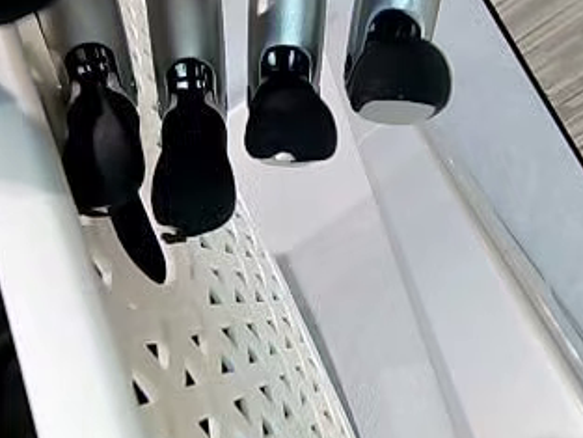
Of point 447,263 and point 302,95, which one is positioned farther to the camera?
point 447,263

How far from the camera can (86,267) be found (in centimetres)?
7.9

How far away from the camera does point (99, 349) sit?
74 mm

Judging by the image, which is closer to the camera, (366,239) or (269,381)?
(269,381)

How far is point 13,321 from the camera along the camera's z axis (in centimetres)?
7.4

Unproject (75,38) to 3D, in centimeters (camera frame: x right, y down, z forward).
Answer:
(-3.7, -3.1, 9.7)

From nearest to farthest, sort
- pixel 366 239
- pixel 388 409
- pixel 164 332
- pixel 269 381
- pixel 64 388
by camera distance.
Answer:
pixel 64 388 → pixel 164 332 → pixel 269 381 → pixel 388 409 → pixel 366 239

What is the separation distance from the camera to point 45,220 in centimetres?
8.0

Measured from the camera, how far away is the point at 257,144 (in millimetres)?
108

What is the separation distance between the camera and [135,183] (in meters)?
0.092

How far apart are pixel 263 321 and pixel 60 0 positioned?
98mm

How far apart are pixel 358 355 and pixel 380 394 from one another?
0.026 m

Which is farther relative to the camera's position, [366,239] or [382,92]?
[366,239]

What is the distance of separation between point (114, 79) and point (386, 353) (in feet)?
0.672

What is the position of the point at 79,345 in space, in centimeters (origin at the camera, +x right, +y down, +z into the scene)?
(-2.7, 1.6, 7.3)

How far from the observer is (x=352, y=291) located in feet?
1.029

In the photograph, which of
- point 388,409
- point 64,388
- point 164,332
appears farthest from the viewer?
point 388,409

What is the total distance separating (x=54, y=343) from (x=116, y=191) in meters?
0.026

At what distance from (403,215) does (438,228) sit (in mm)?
27

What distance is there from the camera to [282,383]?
151 millimetres

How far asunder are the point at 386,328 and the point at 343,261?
58 millimetres

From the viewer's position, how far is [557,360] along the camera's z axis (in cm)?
22.8

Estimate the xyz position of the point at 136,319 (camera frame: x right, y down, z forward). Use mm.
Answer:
(-26, 17, 95)
